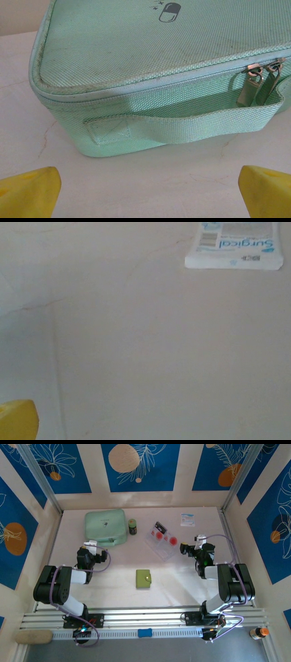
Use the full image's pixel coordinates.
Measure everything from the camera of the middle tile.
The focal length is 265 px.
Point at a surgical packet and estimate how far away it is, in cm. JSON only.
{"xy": [234, 241], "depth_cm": 29.8}
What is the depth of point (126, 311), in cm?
25.2
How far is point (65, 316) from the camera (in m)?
0.261
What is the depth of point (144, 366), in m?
0.208
